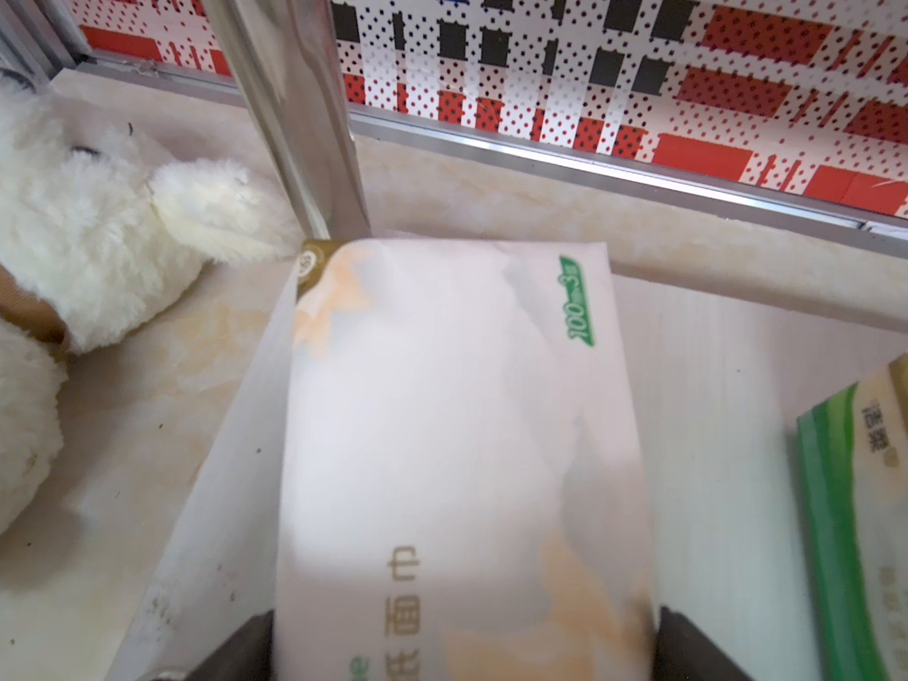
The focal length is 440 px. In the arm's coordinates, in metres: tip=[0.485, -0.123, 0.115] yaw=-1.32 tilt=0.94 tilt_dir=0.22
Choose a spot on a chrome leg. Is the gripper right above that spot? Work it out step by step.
Chrome leg: at (298, 116)
Where the gripper would land: (462, 637)
Offset right in the picture ≈ -0.048 m
Offset up in the picture ≈ 0.121 m
Picture right, in the arm's axes = (cos(yaw), sin(yaw)) = (cos(-1.32), sin(-1.32)) = (0.248, -0.969)
Picture up, in the arm's axes = (-sin(yaw), cos(yaw)) = (0.969, 0.248)
Move = offset right × picture right + offset up × picture up = -0.048 × (0.248, -0.969) + 0.121 × (0.969, 0.248) = (0.105, 0.077) m
New position = tip + move = (0.485, -0.123) + (0.105, 0.077) = (0.590, -0.046) m
Length of the move = √(0.105² + 0.077²) = 0.130 m
Lined up (within 0.02 m)? 0.130 ≥ 0.02, so no
